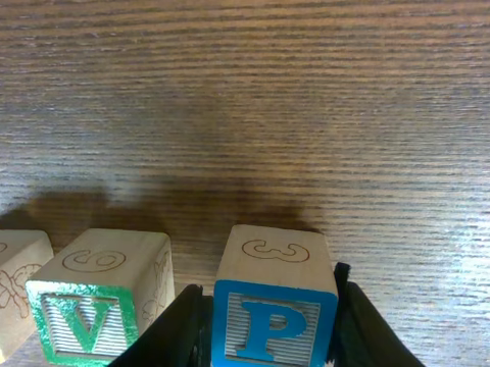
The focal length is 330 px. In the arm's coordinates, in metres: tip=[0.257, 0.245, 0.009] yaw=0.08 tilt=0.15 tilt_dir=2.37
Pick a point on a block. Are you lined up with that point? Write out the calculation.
Block: pixel (275, 286)
Going straight down, the gripper lands at: (249, 304)
Offset right in the picture: about 0.007 m
Offset up in the picture: about 0.015 m
Picture right, in the arm's axes = (cos(yaw), sin(yaw)) = (cos(0.08), sin(0.08)) = (0.997, 0.080)
Picture up, in the arm's axes = (-sin(yaw), cos(yaw)) = (-0.080, 0.997)
Move = offset right * picture right + offset up * picture up = 0.007 * (0.997, 0.080) + 0.015 * (-0.080, 0.997) = (0.006, 0.016) m
New position = tip + move = (0.257, 0.245) + (0.006, 0.016) = (0.263, 0.261) m
Distance to move = sqrt(0.006^2 + 0.016^2) = 0.017 m
Lined up (within 0.02 m)? 0.017 < 0.02, so yes
